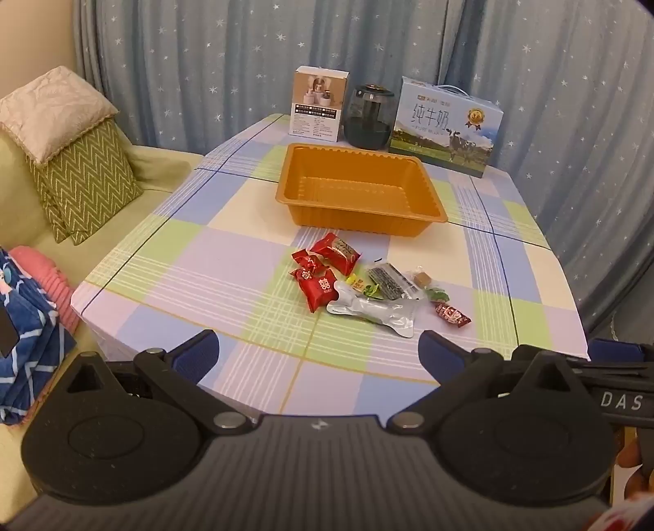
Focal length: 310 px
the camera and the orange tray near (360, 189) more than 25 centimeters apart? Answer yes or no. Yes.
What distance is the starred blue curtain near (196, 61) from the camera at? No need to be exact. 90 centimeters.
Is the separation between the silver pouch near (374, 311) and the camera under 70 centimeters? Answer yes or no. Yes.
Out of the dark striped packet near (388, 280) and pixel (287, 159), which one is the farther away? Pixel (287, 159).
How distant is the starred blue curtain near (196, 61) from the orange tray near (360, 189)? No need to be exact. 86 centimeters.
